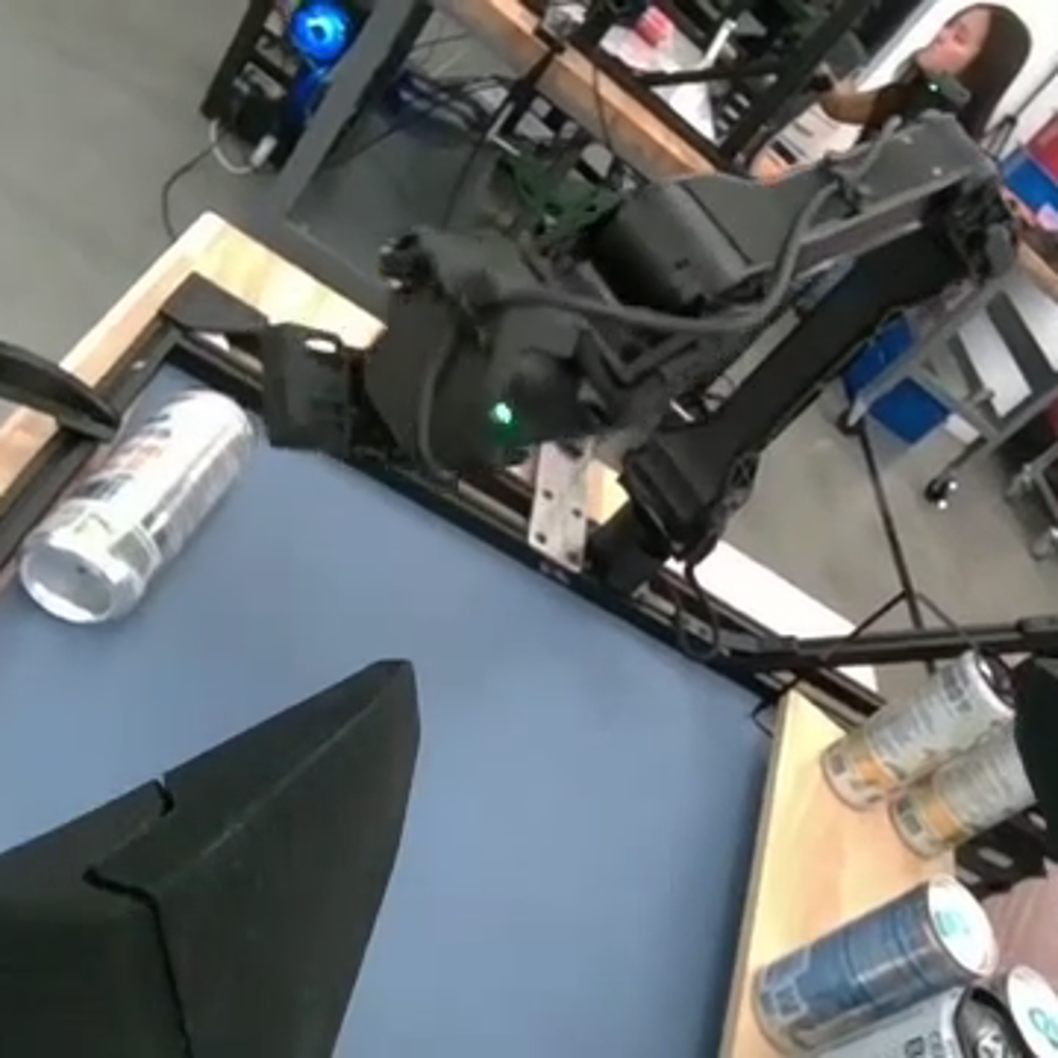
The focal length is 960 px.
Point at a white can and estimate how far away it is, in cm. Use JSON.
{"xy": [965, 797], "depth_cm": 67.5}
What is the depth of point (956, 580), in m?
3.083
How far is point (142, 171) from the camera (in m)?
1.966
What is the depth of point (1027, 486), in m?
3.817
